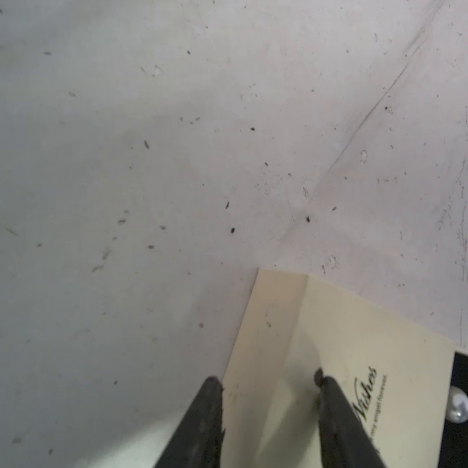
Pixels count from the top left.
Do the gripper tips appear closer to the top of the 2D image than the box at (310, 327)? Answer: Nope
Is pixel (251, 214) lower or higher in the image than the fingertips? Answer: Higher
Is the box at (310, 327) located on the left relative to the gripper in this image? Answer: Nope
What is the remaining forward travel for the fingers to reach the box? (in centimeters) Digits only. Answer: 0.9
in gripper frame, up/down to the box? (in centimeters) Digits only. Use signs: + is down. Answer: -1.6
